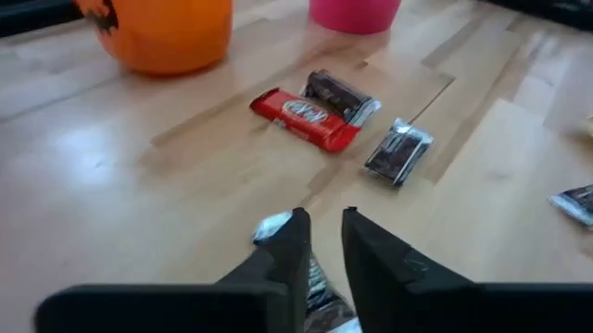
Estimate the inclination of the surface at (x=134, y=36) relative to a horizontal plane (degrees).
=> 79
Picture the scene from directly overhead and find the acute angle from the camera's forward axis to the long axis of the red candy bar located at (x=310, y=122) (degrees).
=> 59
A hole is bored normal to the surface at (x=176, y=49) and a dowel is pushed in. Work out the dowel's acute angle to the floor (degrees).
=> 12
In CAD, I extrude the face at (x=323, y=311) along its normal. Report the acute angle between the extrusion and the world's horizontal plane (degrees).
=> 70
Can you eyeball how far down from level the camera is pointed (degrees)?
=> 47
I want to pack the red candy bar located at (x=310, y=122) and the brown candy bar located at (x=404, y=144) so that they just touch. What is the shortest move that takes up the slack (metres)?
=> 0.019
